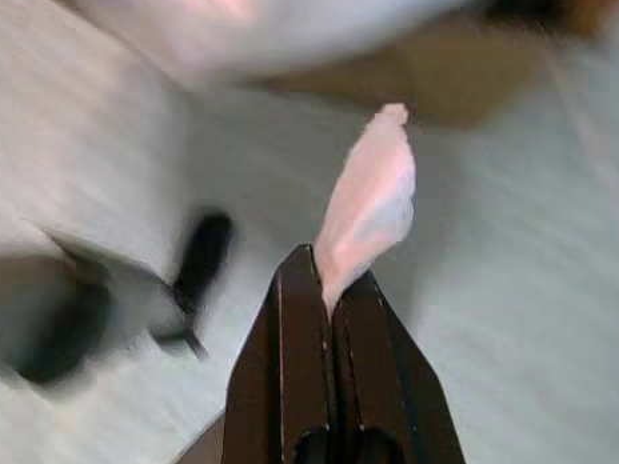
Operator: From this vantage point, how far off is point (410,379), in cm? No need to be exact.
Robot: 8
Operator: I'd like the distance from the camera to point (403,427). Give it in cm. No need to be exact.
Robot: 7
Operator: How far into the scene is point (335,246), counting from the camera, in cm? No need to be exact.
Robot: 9
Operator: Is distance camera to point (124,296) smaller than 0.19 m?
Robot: nope
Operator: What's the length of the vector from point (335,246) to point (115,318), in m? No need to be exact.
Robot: 0.32
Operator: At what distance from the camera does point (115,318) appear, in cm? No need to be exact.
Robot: 37
